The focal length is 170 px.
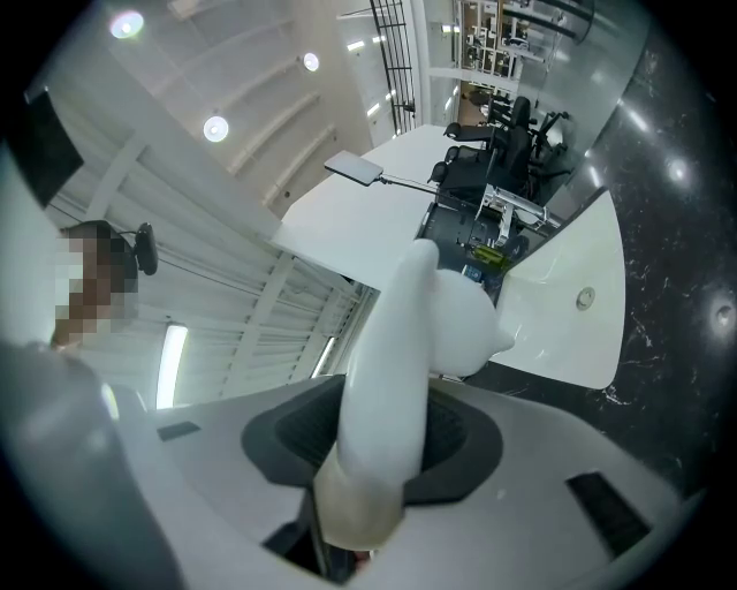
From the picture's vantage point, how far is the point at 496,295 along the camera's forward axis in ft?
1.795

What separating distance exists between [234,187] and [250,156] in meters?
4.476

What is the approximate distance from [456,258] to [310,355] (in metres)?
4.057

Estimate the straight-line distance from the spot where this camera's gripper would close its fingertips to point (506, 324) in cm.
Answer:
49.2

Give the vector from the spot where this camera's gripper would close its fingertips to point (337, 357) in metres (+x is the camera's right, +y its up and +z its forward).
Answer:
(-0.941, -1.954, 4.959)

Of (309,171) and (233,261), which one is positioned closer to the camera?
(233,261)

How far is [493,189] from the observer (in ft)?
1.193

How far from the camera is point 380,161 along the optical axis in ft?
9.276

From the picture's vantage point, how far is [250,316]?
2.210m

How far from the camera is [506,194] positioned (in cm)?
35.4

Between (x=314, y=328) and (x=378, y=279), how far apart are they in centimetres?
308.7

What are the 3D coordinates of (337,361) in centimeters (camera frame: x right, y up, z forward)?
(-94.7, -211.0, 504.3)

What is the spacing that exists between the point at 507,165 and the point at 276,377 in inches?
195.57

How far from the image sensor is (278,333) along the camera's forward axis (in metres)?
2.937

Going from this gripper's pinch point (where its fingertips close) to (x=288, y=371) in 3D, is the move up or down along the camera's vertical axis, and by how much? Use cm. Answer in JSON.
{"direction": "down", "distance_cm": 184.0}

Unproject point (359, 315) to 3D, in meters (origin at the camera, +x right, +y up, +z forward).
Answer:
(-0.286, -0.716, 5.267)

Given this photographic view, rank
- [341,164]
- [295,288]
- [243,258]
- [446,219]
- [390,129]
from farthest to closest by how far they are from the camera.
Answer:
1. [390,129]
2. [295,288]
3. [243,258]
4. [446,219]
5. [341,164]

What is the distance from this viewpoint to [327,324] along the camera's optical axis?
14.101 ft

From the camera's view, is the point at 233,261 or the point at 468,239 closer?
the point at 468,239

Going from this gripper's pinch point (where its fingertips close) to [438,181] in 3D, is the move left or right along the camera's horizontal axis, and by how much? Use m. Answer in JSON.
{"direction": "right", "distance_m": 0.718}

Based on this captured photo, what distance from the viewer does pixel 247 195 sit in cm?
132.0

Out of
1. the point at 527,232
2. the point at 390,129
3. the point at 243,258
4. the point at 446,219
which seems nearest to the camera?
the point at 527,232

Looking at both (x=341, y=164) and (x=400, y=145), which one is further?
(x=400, y=145)

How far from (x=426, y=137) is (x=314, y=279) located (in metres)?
3.759

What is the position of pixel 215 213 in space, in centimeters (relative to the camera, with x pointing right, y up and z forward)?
(-149.5, 76.0, 129.8)

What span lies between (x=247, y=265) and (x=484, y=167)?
9.318ft

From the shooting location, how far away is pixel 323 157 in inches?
226.55
